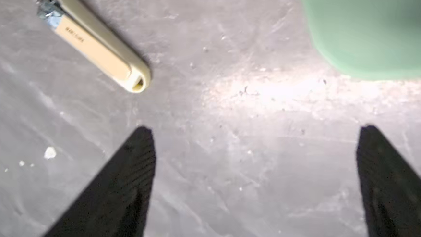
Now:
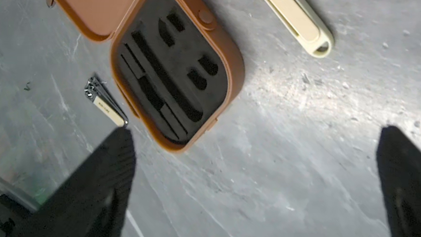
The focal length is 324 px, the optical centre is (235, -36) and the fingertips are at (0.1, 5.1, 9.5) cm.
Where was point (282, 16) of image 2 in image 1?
[93, 60]
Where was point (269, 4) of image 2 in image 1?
[79, 50]
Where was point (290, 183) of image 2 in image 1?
[151, 221]
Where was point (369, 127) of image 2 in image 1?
[199, 147]
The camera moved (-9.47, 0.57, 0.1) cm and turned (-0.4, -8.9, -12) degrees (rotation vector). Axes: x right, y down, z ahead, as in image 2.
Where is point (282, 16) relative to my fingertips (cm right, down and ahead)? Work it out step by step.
Match in image 1: (93, 60)
Lens distortion: small
With the camera's turn undone = (93, 60) rotated by (0.4, 8.9, 12) degrees = (134, 28)
Shift in x = 134 - 282 = -148 px
Pixels from centre = 134 - 235 = -101 px
Depth = (focal length * move right - pixels from centre * move ahead) / shift = (324 * (-9.47) - (-101) * 0.1) / (-148) = (-3068.28 - (-10.1)) / (-148) = -3058.18 / (-148) = 20.7 cm
Right of the camera ≈ 3.0 cm
Down from the camera ≈ 3.1 cm
Offset = (right, down, depth) - fingertips = (3.0, 3.1, 20.7) - (0.1, 5.1, 9.5) = (2.9, -2.0, 11.2) cm
Between the fingers? no
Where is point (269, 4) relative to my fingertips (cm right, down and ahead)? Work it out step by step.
Match in image 1: (79, 50)
Lens distortion: small
With the camera's turn undone = (79, 50) rotated by (0.4, 8.9, 12) degrees = (124, 15)
Shift in x = 124 - 269 = -145 px
Pixels from centre = 124 - 235 = -111 px
Depth = (focal length * move right - pixels from centre * move ahead) / shift = (324 * (-9.47) - (-111) * 0.1) / (-145) = (-3068.28 - (-11.1)) / (-145) = -3057.18 / (-145) = 21.1 cm
Right of the camera ≈ 2.2 cm
Down from the camera ≈ 2.4 cm
Offset = (right, down, depth) - fingertips = (2.2, 2.4, 21.1) - (0.1, 5.1, 9.5) = (2.1, -2.7, 11.6) cm
Between the fingers? no
